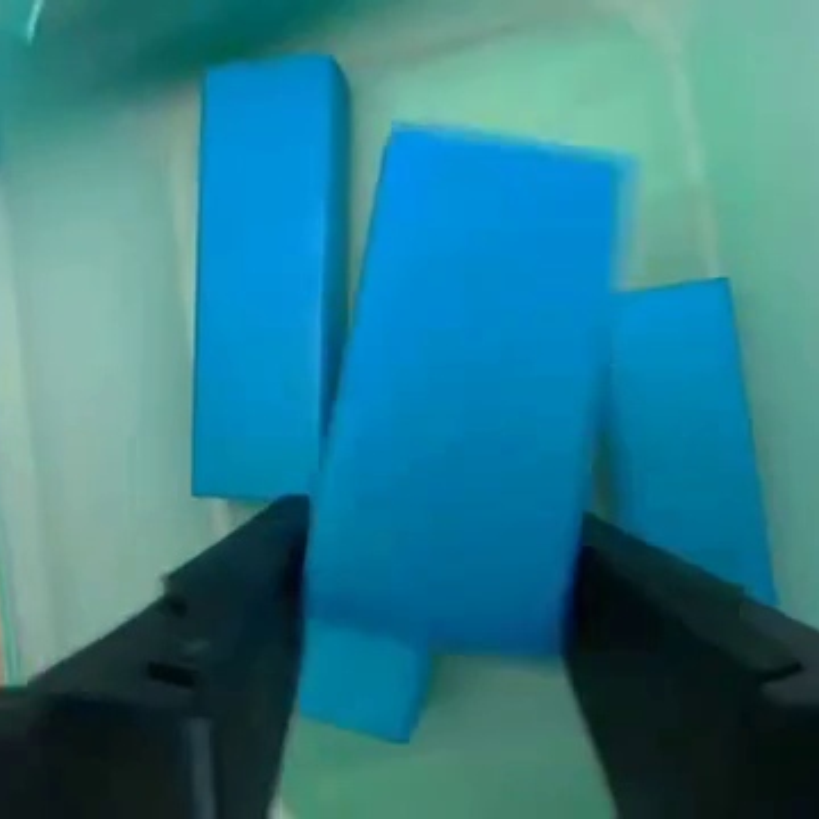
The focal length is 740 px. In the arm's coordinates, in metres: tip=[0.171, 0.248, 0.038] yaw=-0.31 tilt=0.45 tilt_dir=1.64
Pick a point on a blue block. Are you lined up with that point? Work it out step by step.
Blue block: pixel (469, 390)
Going straight down, the gripper lands at: (428, 544)
Gap right in the picture ≈ 0.007 m
Gap up in the picture ≈ 0.020 m
Picture right, in the arm's axes = (cos(yaw), sin(yaw)) = (cos(-0.31), sin(-0.31)) = (0.952, -0.305)
Picture up, in the arm's axes = (-sin(yaw), cos(yaw)) = (0.305, 0.952)
Move = gap right × picture right + gap up × picture up = 0.007 × (0.952, -0.305) + 0.020 × (0.305, 0.952) = (0.013, 0.017) m
Target = tip + move = (0.171, 0.248) + (0.013, 0.017) = (0.184, 0.265) m
Distance to move = √(0.013² + 0.017²) = 0.021 m
Lined up (within 0.02 m)? 0.021 ≥ 0.02, so no
